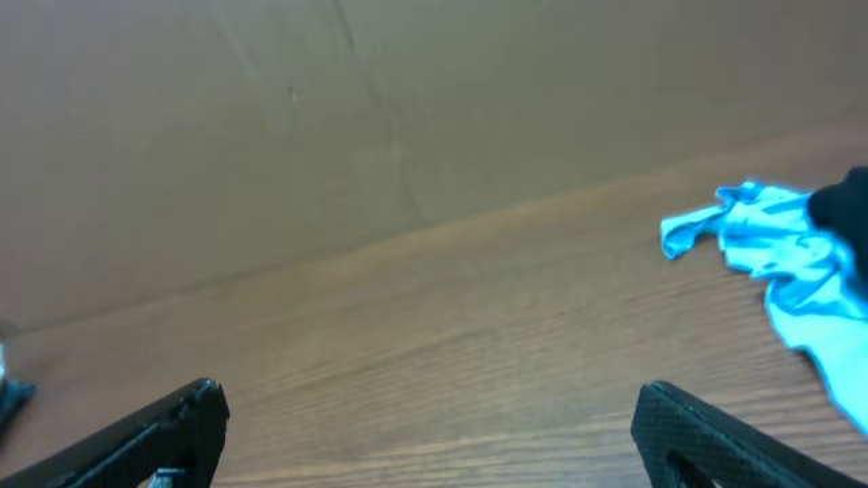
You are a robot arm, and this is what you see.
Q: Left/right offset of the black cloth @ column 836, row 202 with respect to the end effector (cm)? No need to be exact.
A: 32 centimeters right
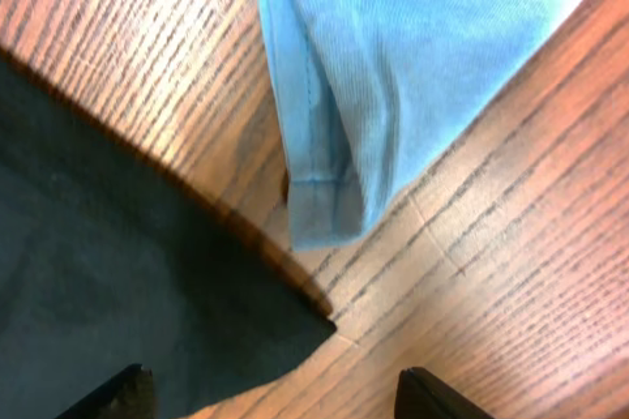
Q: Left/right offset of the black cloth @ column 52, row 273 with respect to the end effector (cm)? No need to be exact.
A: 8 centimeters left
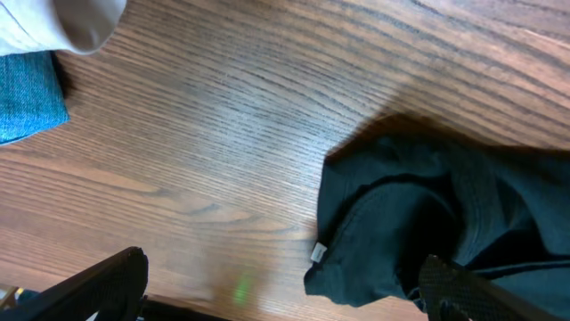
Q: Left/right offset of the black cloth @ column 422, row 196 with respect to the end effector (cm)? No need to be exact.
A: 8 centimeters right
